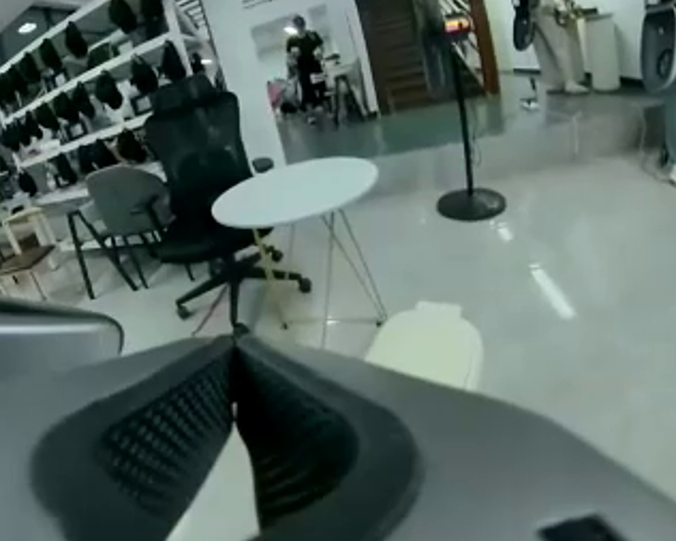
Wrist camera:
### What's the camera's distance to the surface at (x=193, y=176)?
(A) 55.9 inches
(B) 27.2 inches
A

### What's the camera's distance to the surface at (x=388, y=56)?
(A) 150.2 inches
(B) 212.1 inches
A

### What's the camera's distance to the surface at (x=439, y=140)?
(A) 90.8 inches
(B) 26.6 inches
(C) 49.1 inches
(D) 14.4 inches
A

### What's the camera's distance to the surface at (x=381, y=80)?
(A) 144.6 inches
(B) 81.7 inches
A

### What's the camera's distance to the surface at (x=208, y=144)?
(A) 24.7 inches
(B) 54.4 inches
B

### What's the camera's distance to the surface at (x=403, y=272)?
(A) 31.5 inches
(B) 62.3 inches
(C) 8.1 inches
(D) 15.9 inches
B

